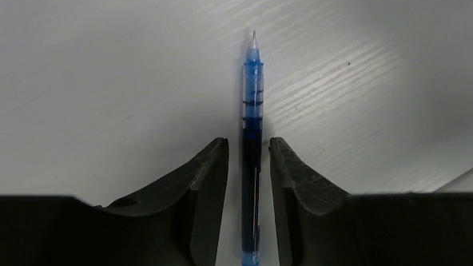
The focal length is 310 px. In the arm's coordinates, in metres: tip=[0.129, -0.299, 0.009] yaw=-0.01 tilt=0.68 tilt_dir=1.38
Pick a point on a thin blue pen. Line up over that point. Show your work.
Thin blue pen: at (252, 65)
Going straight down, the gripper lands at: (245, 142)
Offset right in the image ≈ 0.004 m
Offset up in the image ≈ 0.037 m
Image right, in the arm's axes = (cos(yaw), sin(yaw)) = (cos(-0.01), sin(-0.01)) = (1.000, -0.010)
Image up, in the arm's axes = (-sin(yaw), cos(yaw)) = (0.010, 1.000)
Move = offset right · image right + offset up · image up = 0.004 · (1.000, -0.010) + 0.037 · (0.010, 1.000) = (0.004, 0.037) m
New position = tip + move = (0.129, -0.299) + (0.004, 0.037) = (0.133, -0.262) m
Distance to move = √(0.004² + 0.037²) = 0.037 m
Lined up before the move (within 0.02 m)? 0.037 ≥ 0.02, so no
